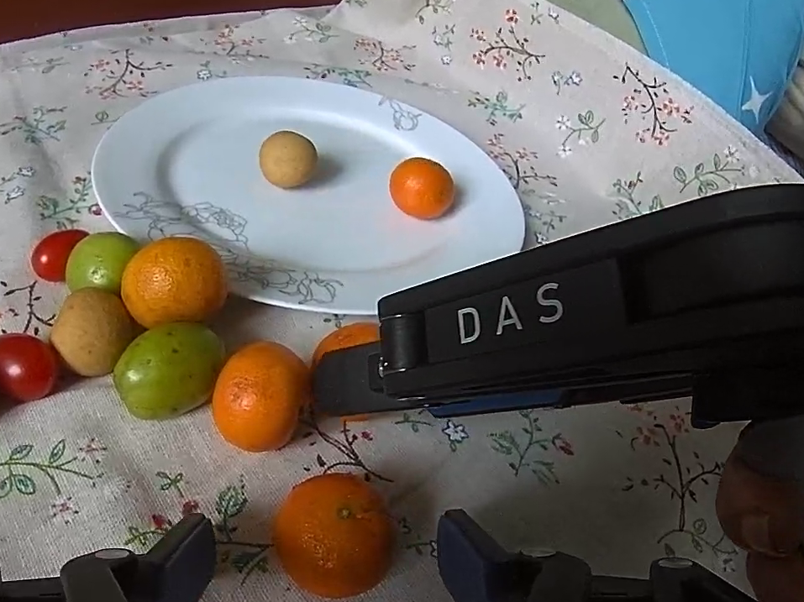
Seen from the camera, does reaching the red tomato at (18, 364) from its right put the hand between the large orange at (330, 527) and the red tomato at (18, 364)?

Yes

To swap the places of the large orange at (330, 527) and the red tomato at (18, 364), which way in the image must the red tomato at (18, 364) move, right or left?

Right

